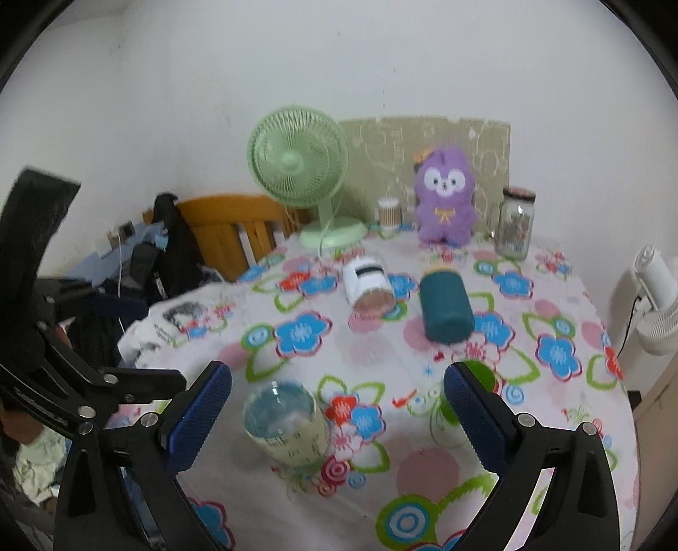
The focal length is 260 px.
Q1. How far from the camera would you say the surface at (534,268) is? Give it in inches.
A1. 16.3 in

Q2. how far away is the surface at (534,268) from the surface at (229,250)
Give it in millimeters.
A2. 970 mm

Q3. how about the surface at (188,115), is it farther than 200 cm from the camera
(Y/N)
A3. N

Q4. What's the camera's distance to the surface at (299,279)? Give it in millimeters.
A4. 496 mm

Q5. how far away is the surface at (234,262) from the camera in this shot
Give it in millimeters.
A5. 961 mm

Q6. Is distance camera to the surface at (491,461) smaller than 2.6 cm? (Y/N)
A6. N

